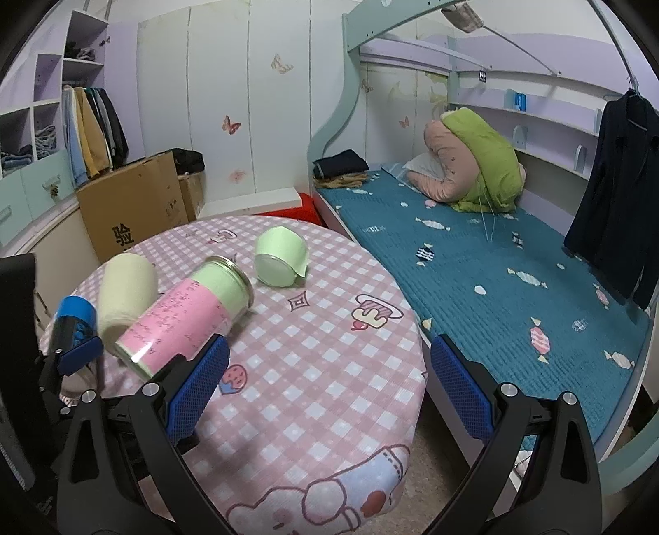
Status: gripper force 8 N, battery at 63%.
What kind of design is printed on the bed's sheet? Wrapped candies
Depth check: which is nearer the camera, the point @ (185, 321) or the spot at pixel (506, 267)? The nearer one is the point @ (185, 321).
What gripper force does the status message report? 8 N
Looking at this photo, what's the depth of the spot at pixel (267, 79) in feet? Somewhere near 4.1 ft.
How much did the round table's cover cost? The photo can't tell me what the table cover cost.
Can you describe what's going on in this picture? A gripper with blue pads reaches toward a round table holding a few cylindrical items, in a bedroom with a bed, open shelves, hanging clothes and cardboard boxes.
